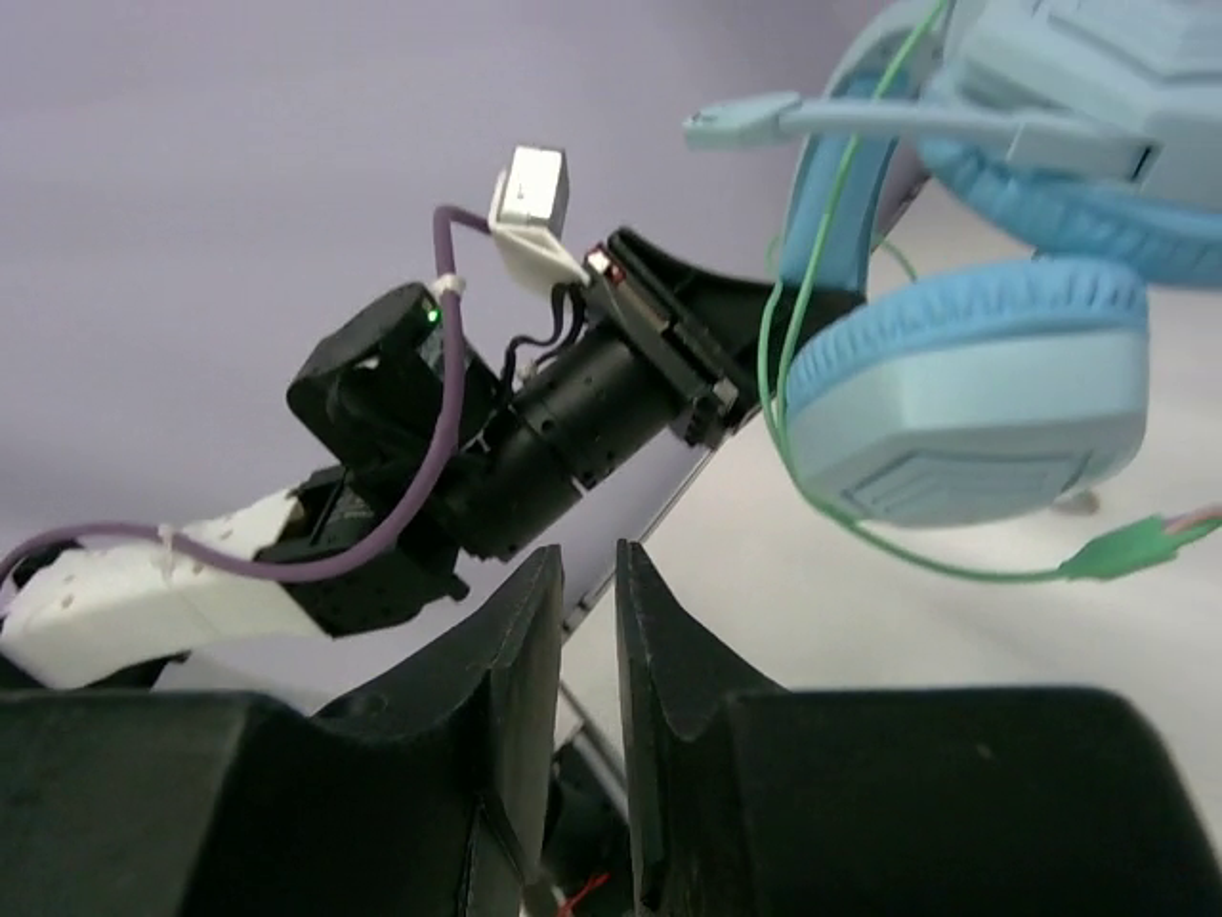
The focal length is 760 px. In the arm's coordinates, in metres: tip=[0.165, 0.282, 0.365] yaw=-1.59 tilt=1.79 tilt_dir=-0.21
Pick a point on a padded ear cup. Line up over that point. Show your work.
Padded ear cup: at (1169, 243)
Spot straight below the gripper: below the image
Error right in the image ≈ 0.135 m
Error up in the image ≈ 0.073 m
Image right, in the arm's axes = (cos(yaw), sin(yaw)) = (cos(-1.59), sin(-1.59)) = (-0.019, -1.000)
Image up, in the arm's axes = (-sin(yaw), cos(yaw)) = (1.000, -0.019)
Move = error right · image right + error up · image up = 0.135 · (-0.019, -1.000) + 0.073 · (1.000, -0.019) = (0.070, -0.136) m
Target = tip + move = (0.165, 0.282) + (0.070, -0.136) = (0.235, 0.146) m
Distance to move = √(0.070² + (-0.136)²) = 0.153 m
Already lined up (within 0.02 m)? 0.153 ≥ 0.02, so no
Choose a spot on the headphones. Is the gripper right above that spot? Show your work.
Headphones: at (978, 396)
Spot straight below the gripper: below the image
Error right in the image ≈ 0.077 m
Error up in the image ≈ 0.049 m
Image right, in the arm's axes = (cos(yaw), sin(yaw)) = (cos(-1.59), sin(-1.59)) = (-0.019, -1.000)
Image up, in the arm's axes = (-sin(yaw), cos(yaw)) = (1.000, -0.019)
Move = error right · image right + error up · image up = 0.077 · (-0.019, -1.000) + 0.049 · (1.000, -0.019) = (0.048, -0.078) m
Target = tip + move = (0.165, 0.282) + (0.048, -0.078) = (0.213, 0.204) m
Distance to move = √(0.048² + (-0.078)²) = 0.092 m
Lined up (within 0.02 m)? 0.092 ≥ 0.02, so no
